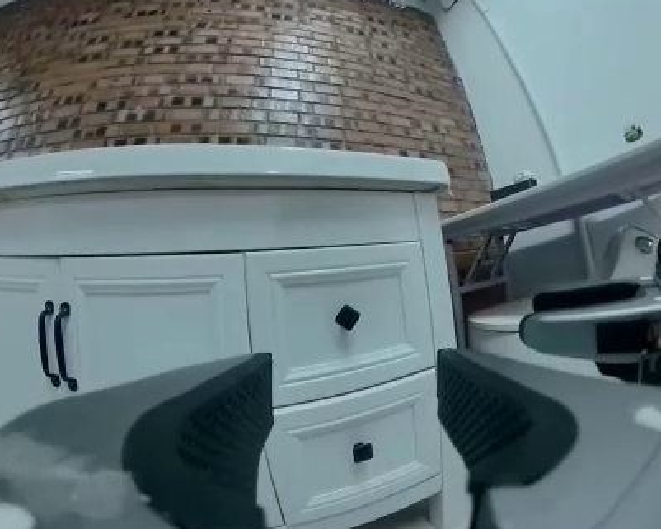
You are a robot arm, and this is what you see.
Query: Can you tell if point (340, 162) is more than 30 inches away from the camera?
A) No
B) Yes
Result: A)
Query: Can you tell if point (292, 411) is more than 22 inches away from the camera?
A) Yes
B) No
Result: B)
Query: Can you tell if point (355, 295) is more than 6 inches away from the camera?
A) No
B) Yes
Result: B)
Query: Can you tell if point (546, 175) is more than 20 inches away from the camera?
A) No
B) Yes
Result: B)
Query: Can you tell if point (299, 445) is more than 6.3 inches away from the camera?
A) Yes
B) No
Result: A)
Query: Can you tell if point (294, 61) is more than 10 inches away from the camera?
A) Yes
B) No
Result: A)
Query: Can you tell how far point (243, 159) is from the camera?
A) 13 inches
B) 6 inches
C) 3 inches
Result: A)
